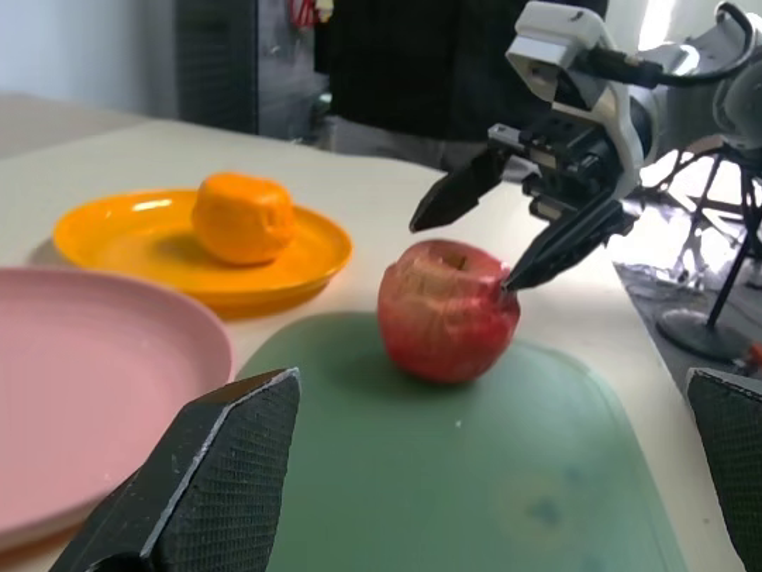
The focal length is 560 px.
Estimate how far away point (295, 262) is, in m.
0.41
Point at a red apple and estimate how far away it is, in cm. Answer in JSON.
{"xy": [447, 313], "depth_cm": 27.0}
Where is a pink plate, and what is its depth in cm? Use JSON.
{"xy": [99, 355], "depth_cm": 27.2}
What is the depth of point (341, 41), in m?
0.89
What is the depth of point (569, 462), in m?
0.27
